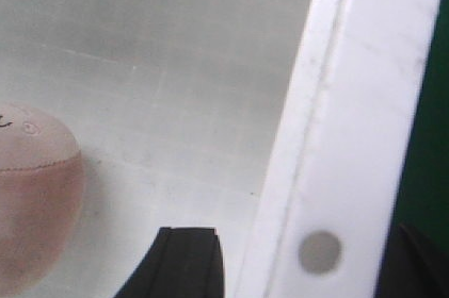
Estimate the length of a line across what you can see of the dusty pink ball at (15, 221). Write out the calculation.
Physical size ≈ 9.3 cm
Edge pixels: (15, 106), (15, 295)
Size in the image = 295 − 106 = 189 px
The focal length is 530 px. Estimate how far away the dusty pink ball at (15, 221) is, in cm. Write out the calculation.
Depth = focal length × physical size / size in the image = 530 × 9.3 / 189 = 26.1 cm
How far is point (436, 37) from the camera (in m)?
0.370
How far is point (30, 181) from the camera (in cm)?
25.5
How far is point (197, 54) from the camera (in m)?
0.313
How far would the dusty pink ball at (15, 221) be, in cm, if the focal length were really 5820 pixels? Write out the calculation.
Depth = focal length × physical size / size in the image = 5820 × 9.3 / 189 = 286.4 cm
